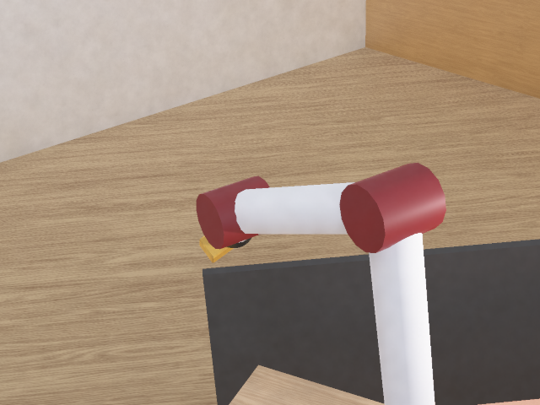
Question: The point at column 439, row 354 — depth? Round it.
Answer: Around 1.53m.

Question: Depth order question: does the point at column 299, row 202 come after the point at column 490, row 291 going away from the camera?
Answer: Nope.

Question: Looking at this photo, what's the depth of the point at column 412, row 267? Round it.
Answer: Around 0.82m.

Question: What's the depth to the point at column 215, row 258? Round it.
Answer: Around 1.13m.

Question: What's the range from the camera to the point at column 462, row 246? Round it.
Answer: Around 1.42m.

